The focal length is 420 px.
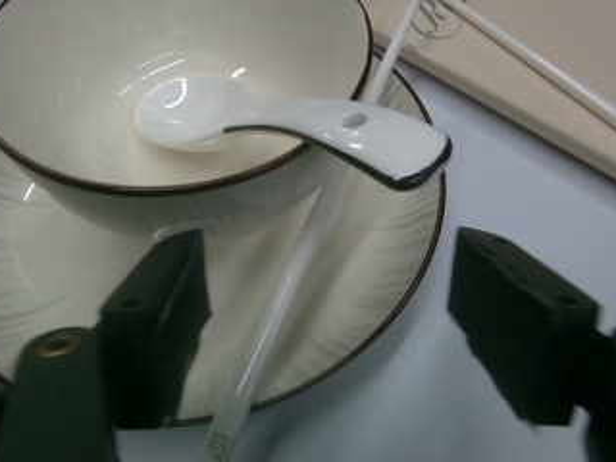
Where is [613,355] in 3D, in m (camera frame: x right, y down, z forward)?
(0.046, 0.019, 0.065)

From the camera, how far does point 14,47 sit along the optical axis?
123 mm

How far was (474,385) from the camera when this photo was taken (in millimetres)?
147

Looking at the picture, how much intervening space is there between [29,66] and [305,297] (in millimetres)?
118

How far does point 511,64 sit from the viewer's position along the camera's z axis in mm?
225

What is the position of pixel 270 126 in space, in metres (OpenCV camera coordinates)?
(-0.010, -0.027, 0.106)

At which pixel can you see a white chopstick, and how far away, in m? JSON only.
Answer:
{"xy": [291, 297], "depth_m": 0.151}

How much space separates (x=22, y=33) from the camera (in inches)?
4.93

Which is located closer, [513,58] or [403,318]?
[403,318]

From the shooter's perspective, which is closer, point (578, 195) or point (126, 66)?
point (126, 66)

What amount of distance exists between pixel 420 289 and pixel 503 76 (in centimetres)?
13.1

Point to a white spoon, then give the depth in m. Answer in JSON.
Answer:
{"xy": [305, 126], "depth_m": 0.096}

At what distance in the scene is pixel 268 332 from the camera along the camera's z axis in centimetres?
14.2

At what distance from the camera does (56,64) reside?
0.135 m

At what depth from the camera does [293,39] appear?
15.3cm

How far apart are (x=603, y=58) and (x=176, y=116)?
226 millimetres

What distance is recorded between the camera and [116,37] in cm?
15.0

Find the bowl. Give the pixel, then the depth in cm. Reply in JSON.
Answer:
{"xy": [76, 79], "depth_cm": 14.1}

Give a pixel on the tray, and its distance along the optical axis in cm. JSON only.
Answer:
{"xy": [576, 58], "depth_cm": 22.9}

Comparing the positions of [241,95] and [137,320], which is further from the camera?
[241,95]
